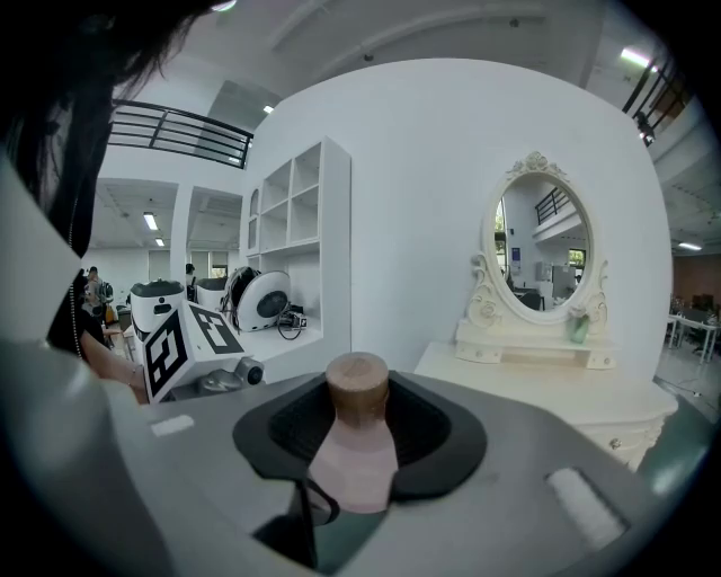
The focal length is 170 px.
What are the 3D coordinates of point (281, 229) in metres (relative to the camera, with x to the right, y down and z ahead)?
(-0.642, -0.468, 1.259)

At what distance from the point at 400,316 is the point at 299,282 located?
2.640ft

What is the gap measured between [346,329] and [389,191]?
0.84m

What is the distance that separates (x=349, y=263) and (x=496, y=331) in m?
0.83

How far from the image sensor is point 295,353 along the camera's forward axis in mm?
734

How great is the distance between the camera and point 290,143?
4.363ft

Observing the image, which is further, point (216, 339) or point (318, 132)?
point (318, 132)

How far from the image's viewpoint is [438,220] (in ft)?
2.36

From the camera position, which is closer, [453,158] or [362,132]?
[453,158]

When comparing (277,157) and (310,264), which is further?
(277,157)

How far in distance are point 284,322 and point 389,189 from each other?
0.95 m

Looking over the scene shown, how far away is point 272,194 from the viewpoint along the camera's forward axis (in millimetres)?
1176

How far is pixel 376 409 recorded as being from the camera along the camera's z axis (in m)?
0.09

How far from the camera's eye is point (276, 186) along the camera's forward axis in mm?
1194

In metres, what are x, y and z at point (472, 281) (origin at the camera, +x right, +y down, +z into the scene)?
(0.484, -0.027, 0.661)

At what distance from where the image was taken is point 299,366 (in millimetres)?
754

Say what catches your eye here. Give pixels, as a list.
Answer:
- oval mirror [544, 243]

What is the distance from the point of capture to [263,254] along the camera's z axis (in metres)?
1.14
